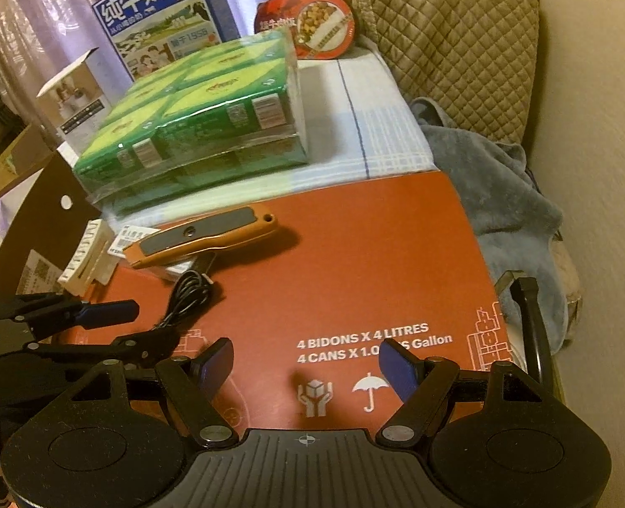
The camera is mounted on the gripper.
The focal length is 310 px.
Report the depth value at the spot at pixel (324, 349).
It's roughly 21.0 centimeters from the lens.
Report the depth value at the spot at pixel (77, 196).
It's roughly 32.2 centimeters from the lens.
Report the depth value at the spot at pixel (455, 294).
It's roughly 21.1 centimeters from the lens.
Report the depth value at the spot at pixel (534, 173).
It's roughly 69.5 centimeters from the lens.
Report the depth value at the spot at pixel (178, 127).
It's roughly 26.0 centimeters from the lens.
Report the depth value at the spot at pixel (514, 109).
It's roughly 56.8 centimeters from the lens.
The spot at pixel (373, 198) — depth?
It's roughly 27.8 centimeters from the lens.
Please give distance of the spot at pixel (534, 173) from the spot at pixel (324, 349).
Looks like 84.0 centimeters.
